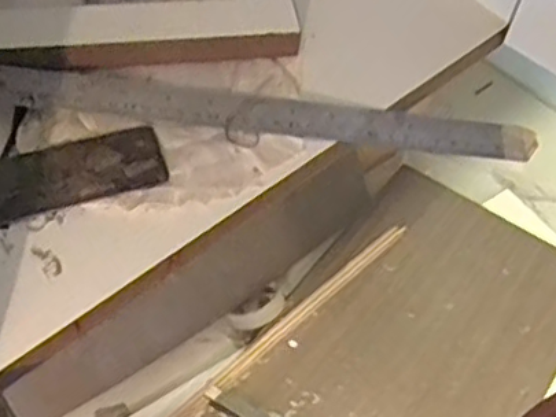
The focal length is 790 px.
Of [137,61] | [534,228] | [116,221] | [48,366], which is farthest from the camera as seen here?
[534,228]

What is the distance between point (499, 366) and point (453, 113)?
19.45 inches

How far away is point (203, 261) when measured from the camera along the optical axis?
3.483 ft

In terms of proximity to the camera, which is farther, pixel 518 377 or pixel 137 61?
pixel 518 377

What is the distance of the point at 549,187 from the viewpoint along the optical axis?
1.274 metres

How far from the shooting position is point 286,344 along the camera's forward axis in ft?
3.402

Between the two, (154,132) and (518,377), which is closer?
(154,132)

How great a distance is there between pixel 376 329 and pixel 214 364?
22.3cm

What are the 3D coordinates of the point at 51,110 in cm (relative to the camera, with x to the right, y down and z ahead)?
(-13.3, -5.8, 45.9)

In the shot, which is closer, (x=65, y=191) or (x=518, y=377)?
(x=65, y=191)

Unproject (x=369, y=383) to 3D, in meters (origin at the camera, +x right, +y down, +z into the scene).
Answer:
(0.117, 0.224, 1.011)

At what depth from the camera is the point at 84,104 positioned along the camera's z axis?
45.9cm

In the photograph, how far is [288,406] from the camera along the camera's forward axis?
0.991m

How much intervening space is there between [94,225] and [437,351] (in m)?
0.705

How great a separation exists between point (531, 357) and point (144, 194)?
2.488ft

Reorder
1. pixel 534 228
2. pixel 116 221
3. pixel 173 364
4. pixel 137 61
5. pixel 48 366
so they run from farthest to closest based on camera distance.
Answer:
pixel 534 228, pixel 173 364, pixel 48 366, pixel 137 61, pixel 116 221

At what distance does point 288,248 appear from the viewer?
1125 mm

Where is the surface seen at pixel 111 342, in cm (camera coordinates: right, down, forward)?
(-21.2, 17.1, 100.1)

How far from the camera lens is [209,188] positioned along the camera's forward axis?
0.449m

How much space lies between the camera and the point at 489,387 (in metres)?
1.006

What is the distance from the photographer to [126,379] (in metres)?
1.034

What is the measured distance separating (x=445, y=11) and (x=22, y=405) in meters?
0.663

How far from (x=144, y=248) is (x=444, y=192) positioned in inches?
33.55
